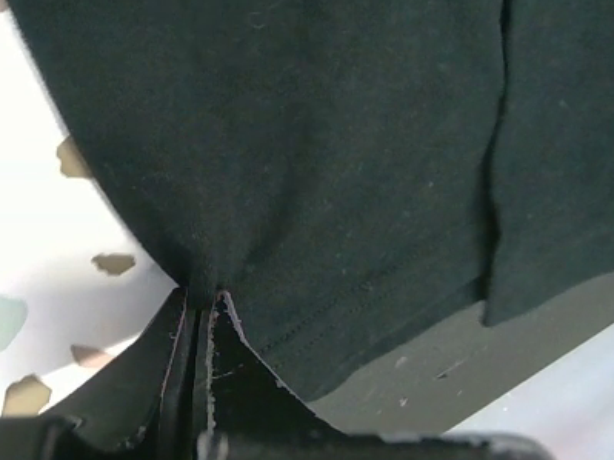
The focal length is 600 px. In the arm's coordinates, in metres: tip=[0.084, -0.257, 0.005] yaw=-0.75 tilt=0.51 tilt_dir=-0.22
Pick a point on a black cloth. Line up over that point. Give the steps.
Black cloth: at (380, 80)
Spot straight below the gripper: (198, 300)
Gap right in the image ≈ 0.044 m
Gap up in the image ≈ 0.051 m
Image right, in the arm's axes = (cos(yaw), sin(yaw)) = (cos(-0.75), sin(-0.75)) = (0.732, -0.682)
Image up, in the arm's axes = (-sin(yaw), cos(yaw)) = (0.682, 0.732)
Move = gap right · image right + gap up · image up = 0.044 · (0.732, -0.682) + 0.051 · (0.682, 0.732) = (0.067, 0.007) m
Goal = tip + move = (0.084, -0.257) + (0.067, 0.007) = (0.151, -0.250) m
Length of the move = √(0.067² + 0.007²) = 0.067 m
Already lined up (within 0.02 m)? 0.067 ≥ 0.02, so no
